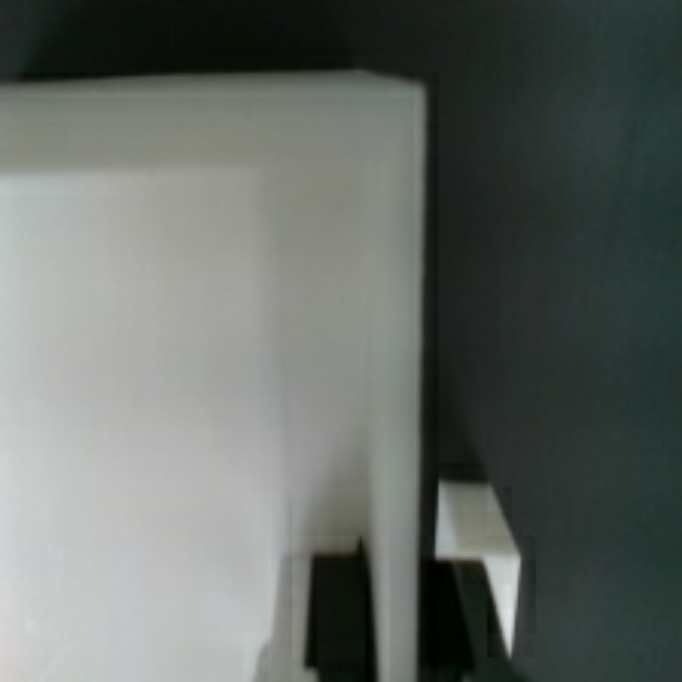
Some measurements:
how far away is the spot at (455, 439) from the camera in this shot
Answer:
I'd estimate 186 mm.
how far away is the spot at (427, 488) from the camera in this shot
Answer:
I'd estimate 170 mm.
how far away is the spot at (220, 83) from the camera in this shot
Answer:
I'd estimate 158 mm.
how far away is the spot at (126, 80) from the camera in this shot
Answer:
I'd estimate 156 mm.
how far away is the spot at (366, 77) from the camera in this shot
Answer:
I'd estimate 158 mm.
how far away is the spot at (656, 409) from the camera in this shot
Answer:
I'd estimate 188 mm.
